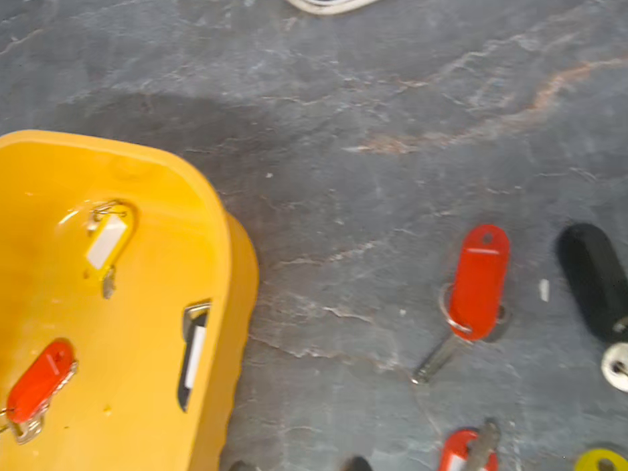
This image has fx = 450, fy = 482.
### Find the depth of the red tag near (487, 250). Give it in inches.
7.9 inches

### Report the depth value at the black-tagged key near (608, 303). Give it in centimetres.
18.8 centimetres

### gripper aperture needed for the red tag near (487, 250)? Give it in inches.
0.8 inches

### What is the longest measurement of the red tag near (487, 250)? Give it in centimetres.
4.9 centimetres

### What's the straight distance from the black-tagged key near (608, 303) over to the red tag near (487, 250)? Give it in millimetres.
51 millimetres

